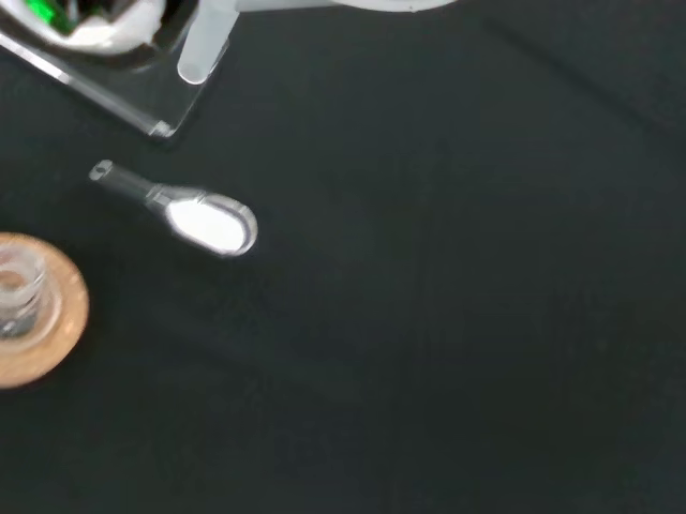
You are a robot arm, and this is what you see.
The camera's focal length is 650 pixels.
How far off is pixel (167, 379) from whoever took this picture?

397 mm

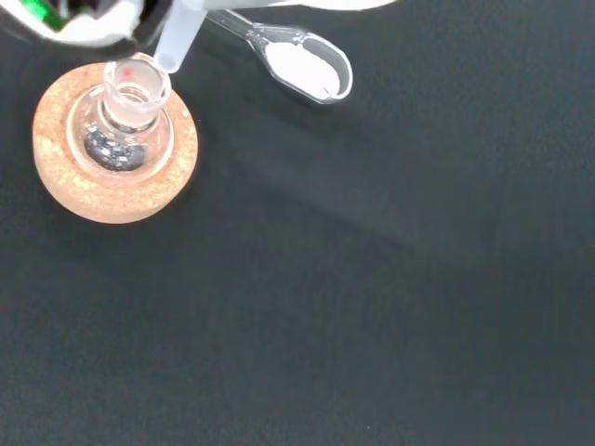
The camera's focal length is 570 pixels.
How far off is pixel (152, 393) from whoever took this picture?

299 mm

